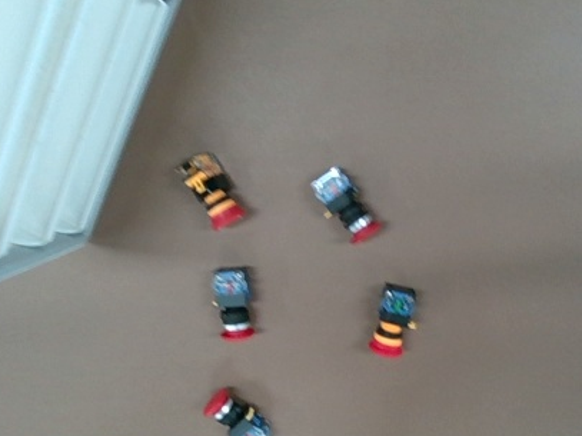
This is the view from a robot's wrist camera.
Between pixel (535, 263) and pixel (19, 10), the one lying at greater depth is pixel (535, 263).
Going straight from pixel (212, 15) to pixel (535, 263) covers 16.7 inches.
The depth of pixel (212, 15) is 23.1 inches.
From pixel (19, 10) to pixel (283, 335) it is 15.7 inches.
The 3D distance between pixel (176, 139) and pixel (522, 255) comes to 15.4 inches.
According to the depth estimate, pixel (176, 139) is 24.1 inches from the camera.
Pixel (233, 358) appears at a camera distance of 25.3 inches.
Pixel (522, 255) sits 22.8 inches from the camera.
